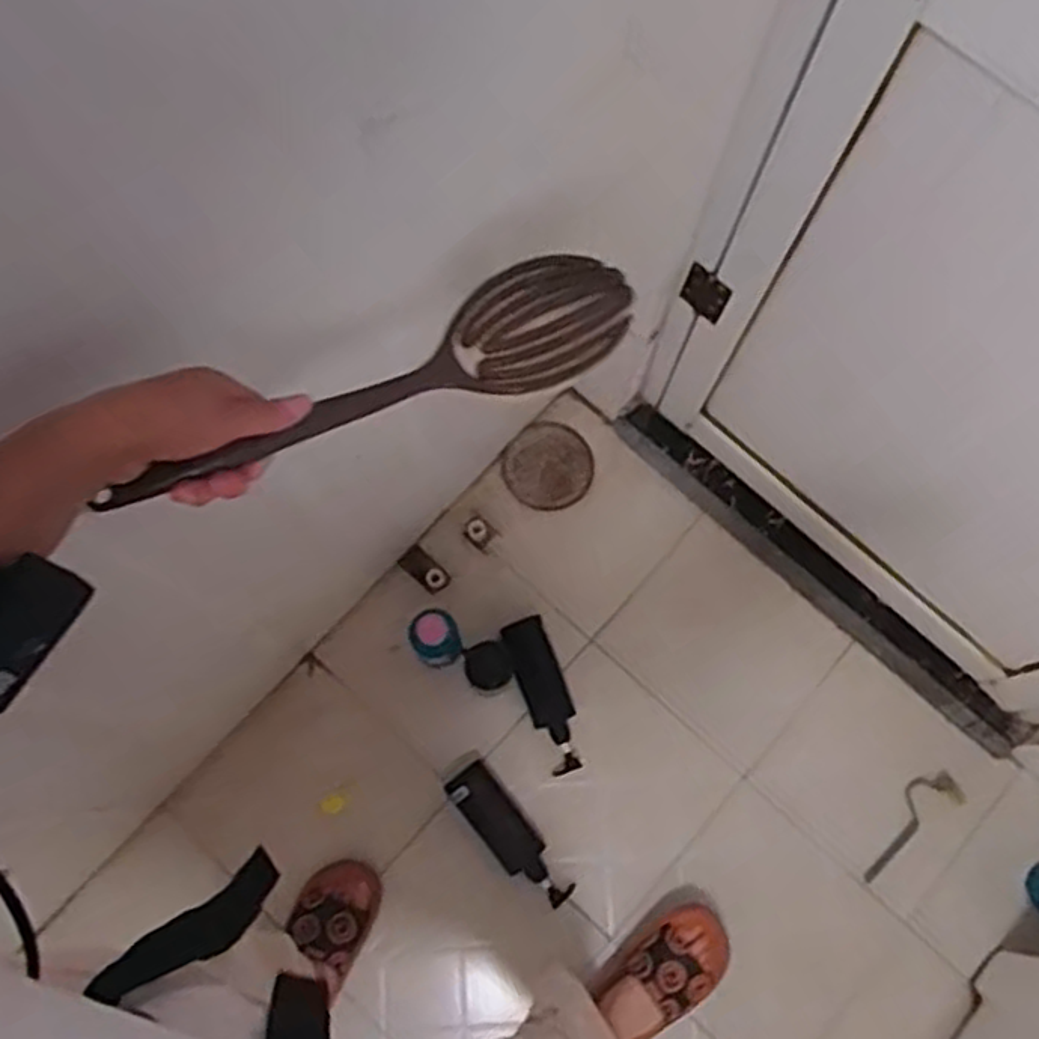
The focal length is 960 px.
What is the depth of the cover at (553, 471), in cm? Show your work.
Edge pixels: (500, 466), (595, 466)
Physical size across the view ≈ 14.6 cm
Size in pixels = 595 - 500 = 95 px
Distance = focal length * physical size / size in pixels = 960 * 14.6 / 95 = 147.5 cm
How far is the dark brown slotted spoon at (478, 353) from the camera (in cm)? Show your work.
Edge pixels: (100, 512), (570, 255)
Physical size across the view ≈ 32.3 cm
Size in pixels = sqrt((570 - 100)^2 + (512 - 255)^2) = 536 px
Distance = focal length * physical size / size in pixels = 960 * 32.3 / 536 = 57.9 cm
